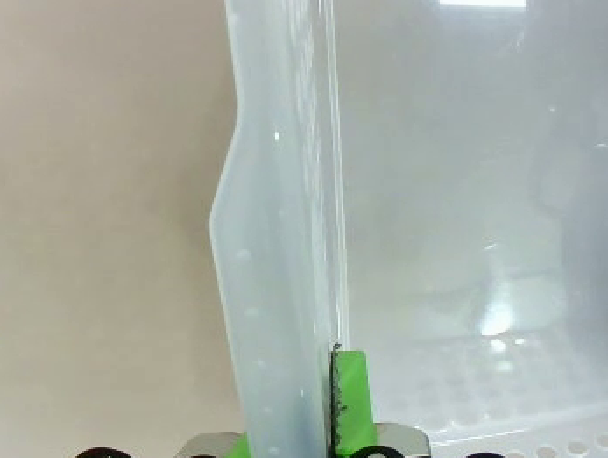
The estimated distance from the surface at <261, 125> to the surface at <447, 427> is 192 mm.
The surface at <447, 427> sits 243 mm from the camera.
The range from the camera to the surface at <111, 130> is 191 mm.
